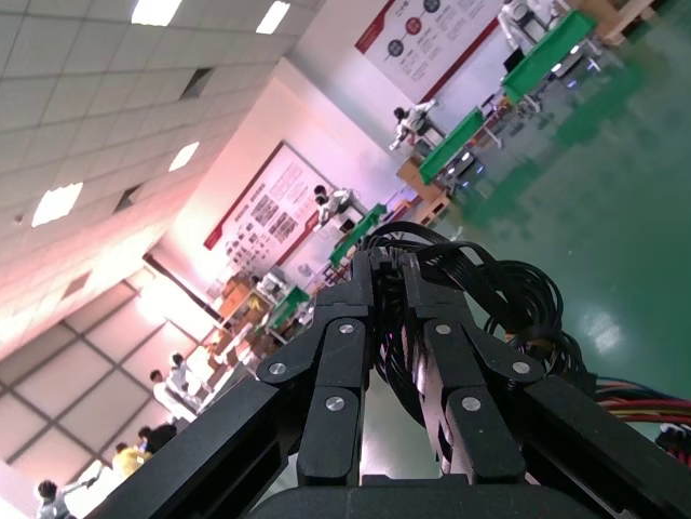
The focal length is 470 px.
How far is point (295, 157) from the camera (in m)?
6.263
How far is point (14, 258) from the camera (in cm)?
422.1
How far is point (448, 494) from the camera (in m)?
0.065
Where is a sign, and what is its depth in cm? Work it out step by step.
Position in the image: (260, 229)
Endpoints: (241, 192), (302, 239)
Span in pixels = sqrt((302 - 241)^2 + (239 - 192)^2) = 77 px
Actual span: about 107.1 cm
Distance from the camera = focal length * actual span / span in pixels = 470 * 107.1 / 77 = 653.7 cm
